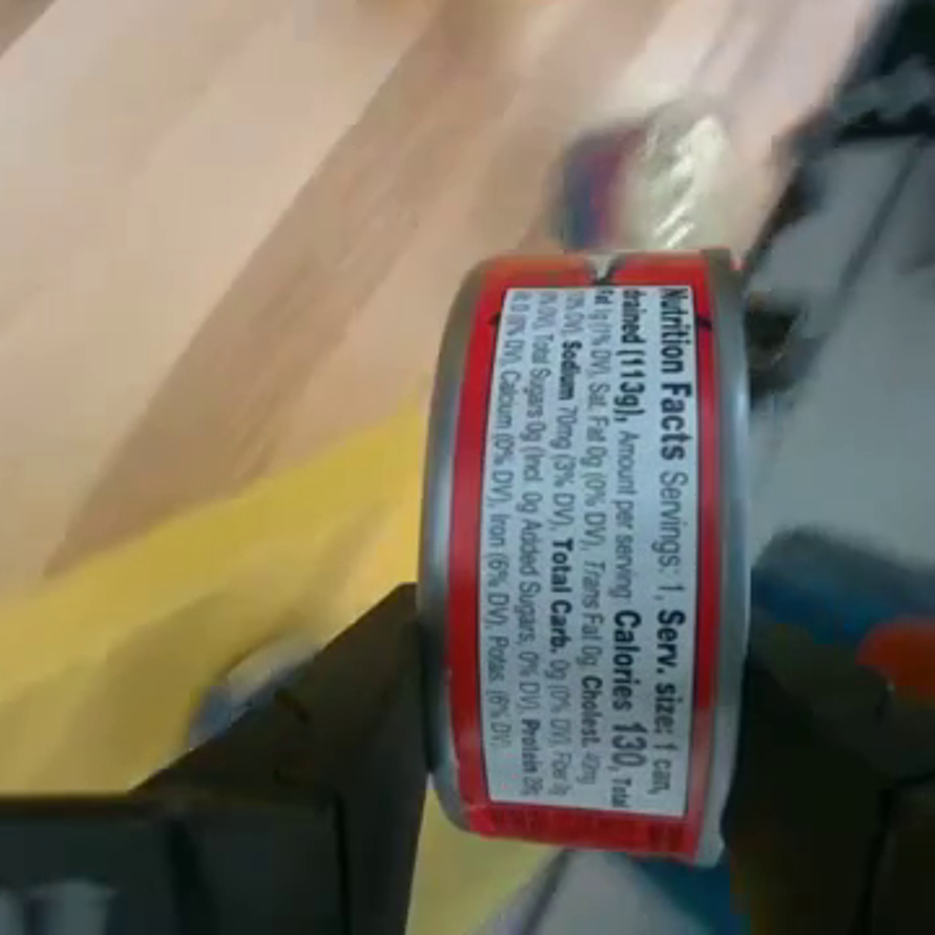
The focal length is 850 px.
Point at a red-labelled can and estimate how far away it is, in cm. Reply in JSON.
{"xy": [590, 544], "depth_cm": 8.6}
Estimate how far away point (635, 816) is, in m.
0.091
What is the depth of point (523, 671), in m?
0.087
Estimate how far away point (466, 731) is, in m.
0.091
